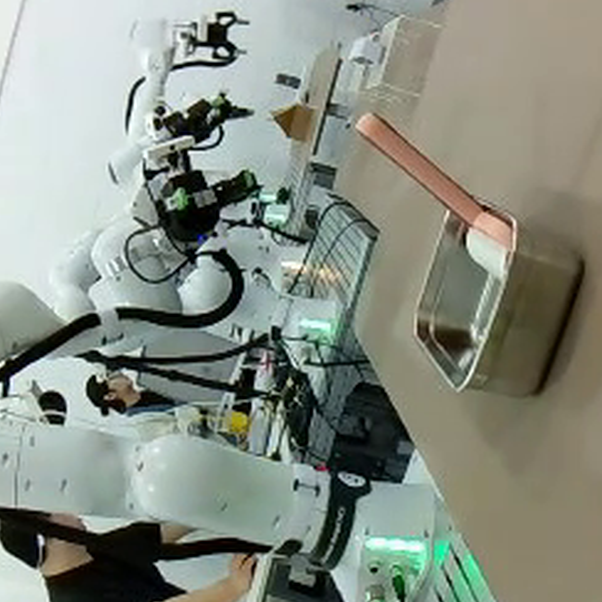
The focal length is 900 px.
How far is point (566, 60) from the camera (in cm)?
70.5
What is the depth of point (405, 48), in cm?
195.6
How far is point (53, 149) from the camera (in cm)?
419.9
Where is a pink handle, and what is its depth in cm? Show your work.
Location: (386, 139)
Endpoints: (360, 118), (511, 244)
Size in the image = √((511 − 360)² + (244 − 118)²) = 197 px
Actual size ≈ 13.9 cm
Distance = focal length × actual size ÷ size in the image = 900 × 13.9 ÷ 197 = 63.5 cm
